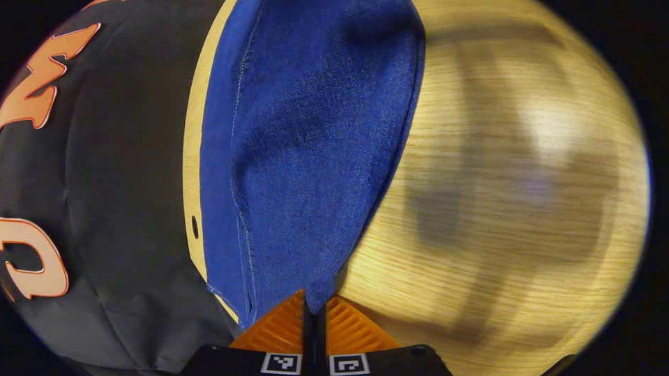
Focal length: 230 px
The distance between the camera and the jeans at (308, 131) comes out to 13.6 cm.
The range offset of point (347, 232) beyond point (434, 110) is 3.2 cm.
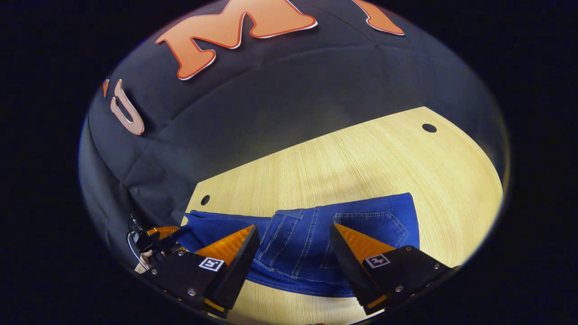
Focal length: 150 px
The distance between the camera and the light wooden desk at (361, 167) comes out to 31.1 cm.
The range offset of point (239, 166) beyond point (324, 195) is 23.6 cm.
